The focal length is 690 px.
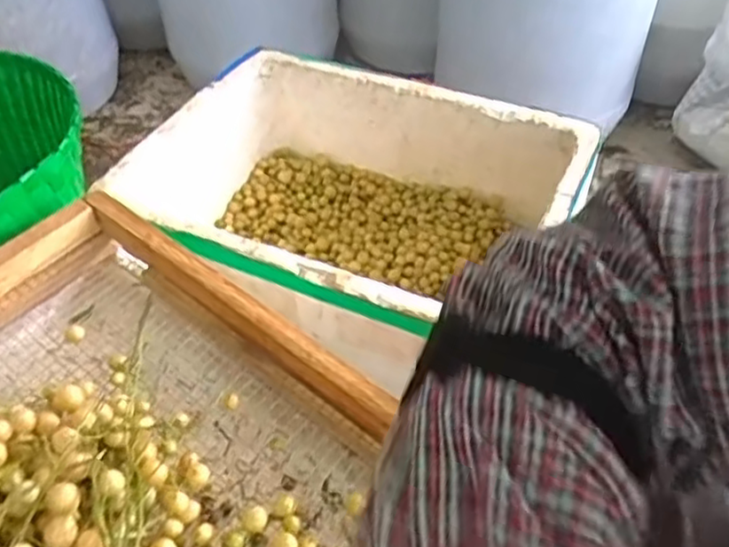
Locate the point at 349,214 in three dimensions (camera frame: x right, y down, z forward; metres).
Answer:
(-0.021, -0.085, 1.003)

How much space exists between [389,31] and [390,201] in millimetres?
605

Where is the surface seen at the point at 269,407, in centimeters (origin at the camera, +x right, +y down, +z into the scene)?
(-7.8, 10.9, 56.7)

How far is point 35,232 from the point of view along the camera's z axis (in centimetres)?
59.0

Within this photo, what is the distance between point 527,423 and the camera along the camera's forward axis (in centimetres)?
19.9

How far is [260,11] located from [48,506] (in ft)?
3.640

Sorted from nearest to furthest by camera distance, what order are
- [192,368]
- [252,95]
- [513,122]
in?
1. [192,368]
2. [513,122]
3. [252,95]

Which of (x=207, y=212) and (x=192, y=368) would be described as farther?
(x=207, y=212)

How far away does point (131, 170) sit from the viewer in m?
0.801

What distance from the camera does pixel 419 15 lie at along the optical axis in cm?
135.9

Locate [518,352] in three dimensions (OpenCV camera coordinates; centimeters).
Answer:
(5.0, 2.6, 22.8)

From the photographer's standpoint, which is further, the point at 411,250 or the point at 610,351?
the point at 411,250

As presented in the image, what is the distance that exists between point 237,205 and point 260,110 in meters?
0.142

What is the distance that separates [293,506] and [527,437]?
30.3cm

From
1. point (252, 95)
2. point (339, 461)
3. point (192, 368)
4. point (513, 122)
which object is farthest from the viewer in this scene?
point (252, 95)

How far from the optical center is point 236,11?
1.328 meters

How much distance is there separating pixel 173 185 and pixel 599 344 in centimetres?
74.8

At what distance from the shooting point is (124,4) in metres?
1.482

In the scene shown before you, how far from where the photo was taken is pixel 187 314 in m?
0.594

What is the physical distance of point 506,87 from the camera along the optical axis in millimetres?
1417

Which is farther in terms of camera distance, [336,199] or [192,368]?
[336,199]

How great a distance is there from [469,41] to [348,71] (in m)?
0.506

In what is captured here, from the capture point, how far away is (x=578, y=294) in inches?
8.72
